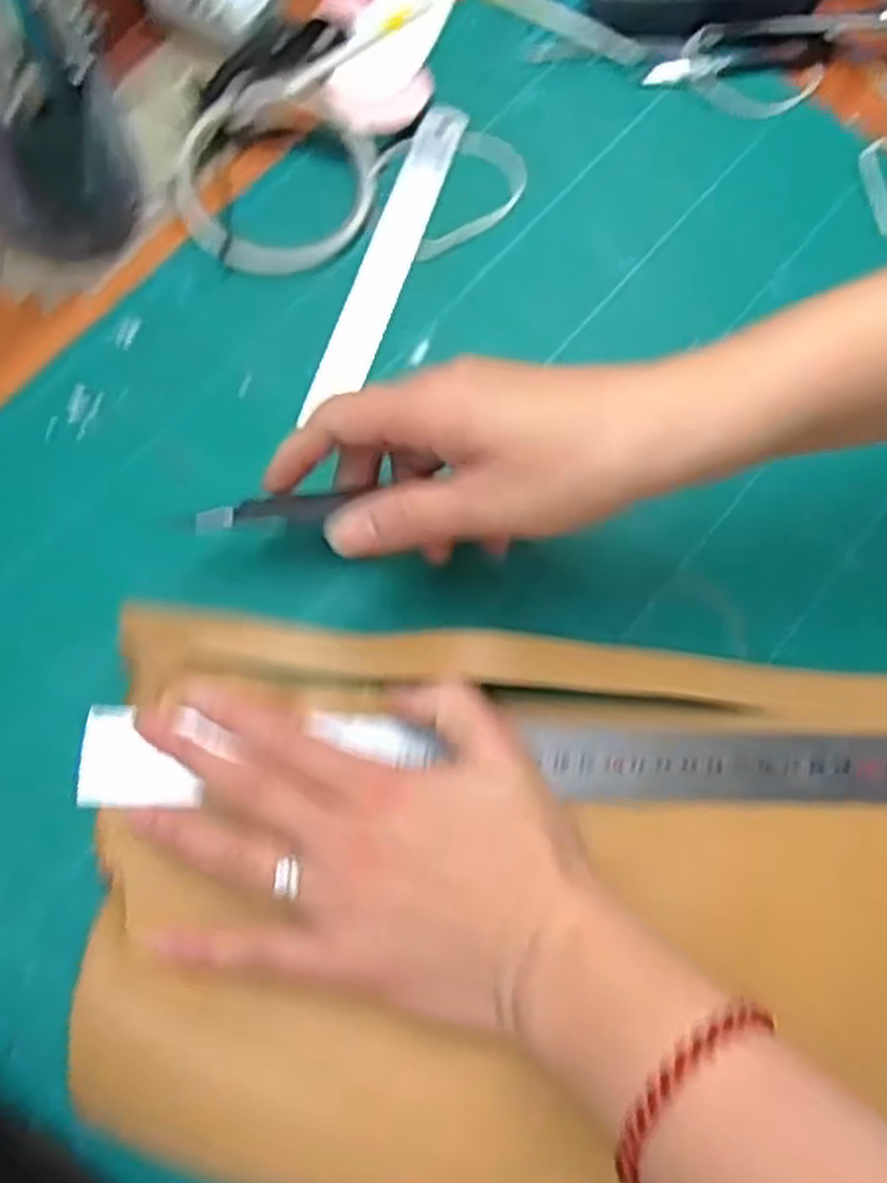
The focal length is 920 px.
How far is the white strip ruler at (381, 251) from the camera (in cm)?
41.6
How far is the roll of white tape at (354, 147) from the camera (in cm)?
42.1
